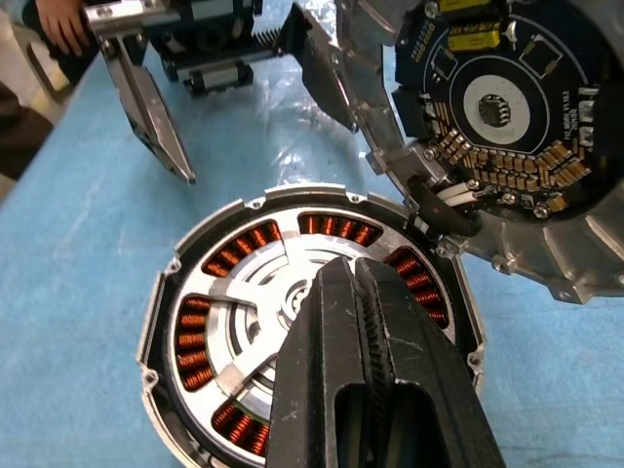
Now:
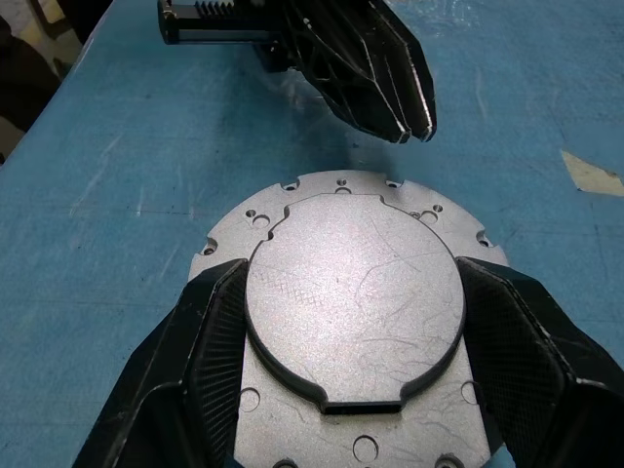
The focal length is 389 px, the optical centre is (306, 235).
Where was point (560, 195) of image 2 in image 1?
hidden
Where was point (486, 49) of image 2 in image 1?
hidden
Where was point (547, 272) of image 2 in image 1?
hidden
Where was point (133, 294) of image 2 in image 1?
[115, 328]
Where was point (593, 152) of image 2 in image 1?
hidden
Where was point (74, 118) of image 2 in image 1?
[59, 166]
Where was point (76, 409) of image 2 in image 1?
[57, 448]
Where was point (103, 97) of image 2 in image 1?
[87, 144]
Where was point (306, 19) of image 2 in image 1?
moved
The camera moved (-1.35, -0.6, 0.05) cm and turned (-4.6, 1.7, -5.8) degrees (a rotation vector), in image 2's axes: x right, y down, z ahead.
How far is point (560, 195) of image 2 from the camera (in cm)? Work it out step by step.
Match in image 1: hidden, so can't triangulate
Depth by eye ≈ 17.3 cm
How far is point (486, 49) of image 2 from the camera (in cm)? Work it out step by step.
Match in image 1: hidden, so can't triangulate
Depth by eye ≈ 24.3 cm
